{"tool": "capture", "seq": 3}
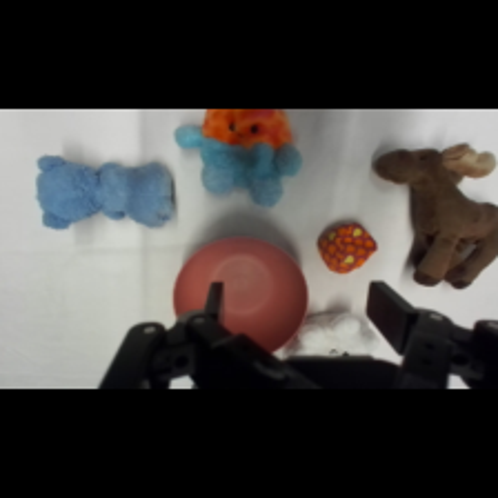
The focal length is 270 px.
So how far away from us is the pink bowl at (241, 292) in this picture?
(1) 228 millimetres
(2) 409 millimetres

(2) 409 millimetres

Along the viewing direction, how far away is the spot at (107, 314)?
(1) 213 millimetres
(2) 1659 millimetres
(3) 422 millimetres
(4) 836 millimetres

(3) 422 millimetres

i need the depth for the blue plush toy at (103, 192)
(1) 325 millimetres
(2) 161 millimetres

(1) 325 millimetres

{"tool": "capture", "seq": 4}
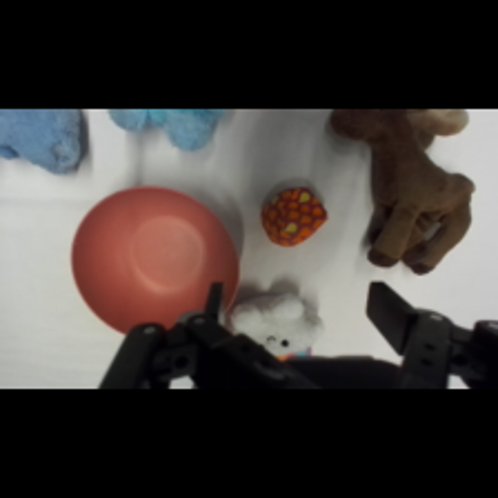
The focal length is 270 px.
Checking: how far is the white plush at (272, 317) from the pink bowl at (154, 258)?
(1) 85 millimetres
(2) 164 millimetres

(2) 164 millimetres

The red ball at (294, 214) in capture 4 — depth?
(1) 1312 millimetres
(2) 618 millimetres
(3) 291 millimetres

(3) 291 millimetres

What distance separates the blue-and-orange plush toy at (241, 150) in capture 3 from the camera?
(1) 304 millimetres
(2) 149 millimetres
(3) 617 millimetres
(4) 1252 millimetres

(1) 304 millimetres

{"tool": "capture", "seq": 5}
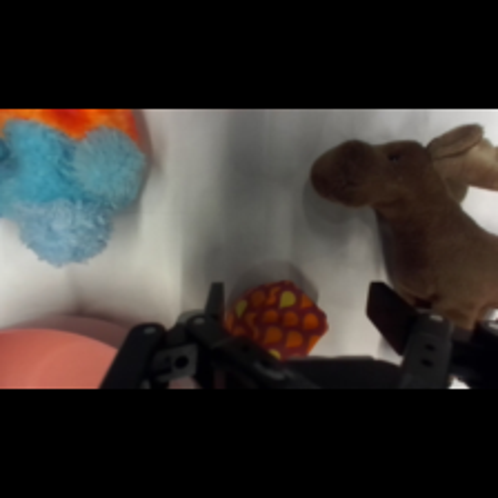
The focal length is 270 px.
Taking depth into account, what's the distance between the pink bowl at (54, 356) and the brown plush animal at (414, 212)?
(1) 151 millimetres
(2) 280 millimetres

(2) 280 millimetres

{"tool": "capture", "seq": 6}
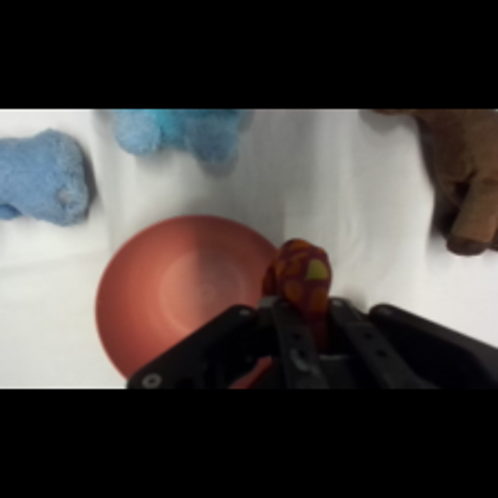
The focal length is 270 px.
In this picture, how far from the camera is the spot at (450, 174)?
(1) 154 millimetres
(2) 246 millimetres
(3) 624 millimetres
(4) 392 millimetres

(2) 246 millimetres

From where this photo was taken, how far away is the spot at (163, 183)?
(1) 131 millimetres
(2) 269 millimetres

(2) 269 millimetres

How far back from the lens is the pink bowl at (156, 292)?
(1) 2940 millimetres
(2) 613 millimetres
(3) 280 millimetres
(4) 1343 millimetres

(3) 280 millimetres

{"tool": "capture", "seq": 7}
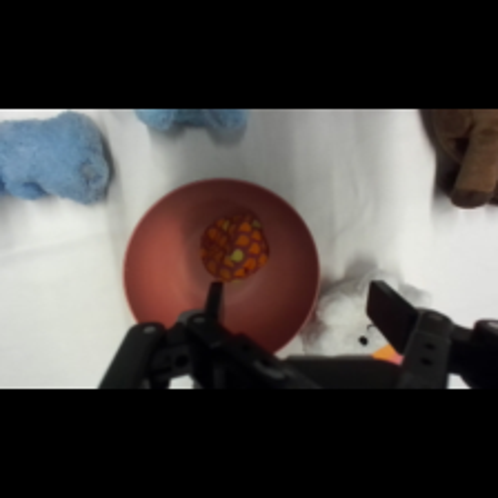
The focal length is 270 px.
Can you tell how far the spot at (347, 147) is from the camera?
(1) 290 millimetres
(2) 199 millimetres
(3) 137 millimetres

(1) 290 millimetres

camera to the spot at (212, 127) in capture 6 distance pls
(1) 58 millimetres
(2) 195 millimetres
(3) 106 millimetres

(2) 195 millimetres

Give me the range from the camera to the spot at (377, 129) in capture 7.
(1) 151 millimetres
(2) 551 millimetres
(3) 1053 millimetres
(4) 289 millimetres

(4) 289 millimetres

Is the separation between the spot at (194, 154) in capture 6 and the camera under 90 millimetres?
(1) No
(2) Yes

(1) No

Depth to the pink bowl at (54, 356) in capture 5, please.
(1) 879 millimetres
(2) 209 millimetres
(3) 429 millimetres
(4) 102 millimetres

(2) 209 millimetres

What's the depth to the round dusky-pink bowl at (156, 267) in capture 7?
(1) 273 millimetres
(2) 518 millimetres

(1) 273 millimetres

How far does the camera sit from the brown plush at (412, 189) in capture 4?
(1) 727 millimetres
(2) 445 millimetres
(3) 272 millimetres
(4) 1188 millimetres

(3) 272 millimetres

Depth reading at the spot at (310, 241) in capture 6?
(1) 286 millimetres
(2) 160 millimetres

(1) 286 millimetres

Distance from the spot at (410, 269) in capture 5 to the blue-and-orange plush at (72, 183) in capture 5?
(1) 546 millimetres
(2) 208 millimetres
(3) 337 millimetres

(2) 208 millimetres

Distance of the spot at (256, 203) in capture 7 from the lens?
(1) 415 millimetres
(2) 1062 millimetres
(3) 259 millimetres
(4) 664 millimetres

(3) 259 millimetres

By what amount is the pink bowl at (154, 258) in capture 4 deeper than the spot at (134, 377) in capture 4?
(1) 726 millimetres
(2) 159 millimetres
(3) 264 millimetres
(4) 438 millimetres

(3) 264 millimetres

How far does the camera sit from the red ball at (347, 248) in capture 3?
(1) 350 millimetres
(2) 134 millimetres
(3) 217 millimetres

(1) 350 millimetres

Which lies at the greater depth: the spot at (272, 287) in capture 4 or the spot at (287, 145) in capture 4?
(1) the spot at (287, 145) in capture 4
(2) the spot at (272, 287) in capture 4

(2) the spot at (272, 287) in capture 4

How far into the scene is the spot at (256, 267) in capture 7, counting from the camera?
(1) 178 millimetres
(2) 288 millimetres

(2) 288 millimetres

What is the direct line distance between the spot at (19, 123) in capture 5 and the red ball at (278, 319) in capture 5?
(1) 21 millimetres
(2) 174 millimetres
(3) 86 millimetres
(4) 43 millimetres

(2) 174 millimetres

